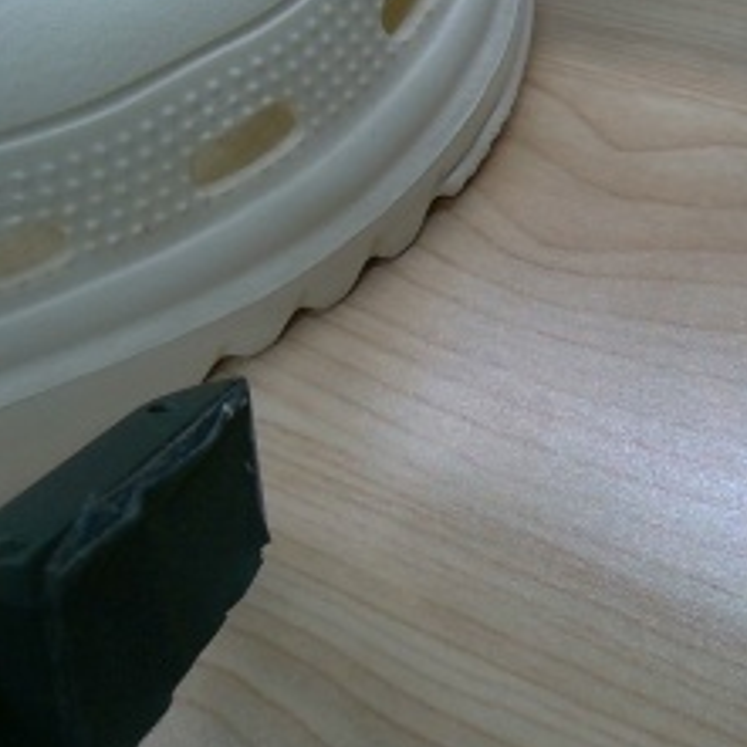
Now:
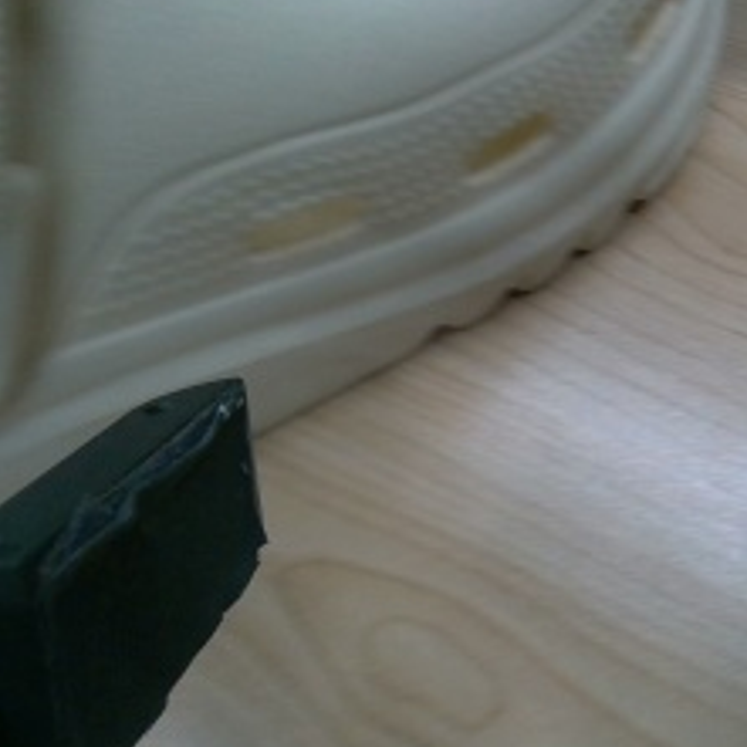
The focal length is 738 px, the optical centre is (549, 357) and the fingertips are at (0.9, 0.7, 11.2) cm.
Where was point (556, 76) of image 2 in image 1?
[285, 62]
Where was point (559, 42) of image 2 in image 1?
[283, 23]
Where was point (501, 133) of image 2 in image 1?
[230, 133]
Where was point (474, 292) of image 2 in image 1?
[248, 315]
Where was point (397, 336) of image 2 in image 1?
[171, 368]
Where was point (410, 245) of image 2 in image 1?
[145, 270]
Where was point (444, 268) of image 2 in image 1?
[199, 293]
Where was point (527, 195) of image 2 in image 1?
[286, 202]
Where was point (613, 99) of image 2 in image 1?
[379, 84]
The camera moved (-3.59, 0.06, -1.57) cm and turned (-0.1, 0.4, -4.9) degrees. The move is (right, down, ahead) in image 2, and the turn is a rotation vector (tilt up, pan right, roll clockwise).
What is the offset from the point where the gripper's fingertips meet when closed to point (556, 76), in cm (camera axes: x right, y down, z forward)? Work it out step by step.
In image 1: (285, 62)
Lens distortion: small
Corrected for the turn = (285, 62) rotated by (0.1, -0.4, 4.9) degrees = (305, 38)
Shift in x = 305 - 556 = -251 px
Pixels from centre = 305 - 549 = -244 px
Depth = (focal length × move right - pixels from centre × move ahead) / shift = (738 × (-3.59) - (-244) × (-1.57)) / (-251) = (-2649.42 - 383.08) / (-251) = -3032.5 / (-251) = 12.1 cm
Right of the camera = (x - centre x) × depth / focal length = (556 - 549) × 12.1 / 738 = 0.1 cm
Down from the camera = (y - centre y) × depth / focal length = (76 - 357) × 12.1 / 738 = -4.6 cm
From the fingertips = (right, down, depth) - fingertips = (0.1, -4.6, 12.1) - (0.9, 0.7, 11.2) = (-0.8, -5.3, 0.9) cm
Is that point where the fingertips would close? no
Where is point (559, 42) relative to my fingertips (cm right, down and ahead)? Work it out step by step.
In image 1: (283, 23)
Lens distortion: small
Corrected for the turn = (283, 23) rotated by (0.1, -0.4, 4.9) degrees = (307, -1)
Shift in x = 307 - 559 = -252 px
Pixels from centre = 307 - 549 = -242 px
Depth = (focal length × move right - pixels from centre × move ahead) / shift = (738 × (-3.59) - (-242) × (-1.57)) / (-252) = (-2649.42 - 379.94) / (-252) = -3029.36 / (-252) = 12.0 cm
Right of the camera = (x - centre x) × depth / focal length = (559 - 549) × 12.0 / 738 = 0.2 cm
Down from the camera = (y - centre y) × depth / focal length = (42 - 357) × 12.0 / 738 = -5.1 cm
From the fingertips = (right, down, depth) - fingertips = (0.2, -5.1, 12.0) - (0.9, 0.7, 11.2) = (-0.7, -5.8, 0.8) cm
Is that point where the fingertips would close? no
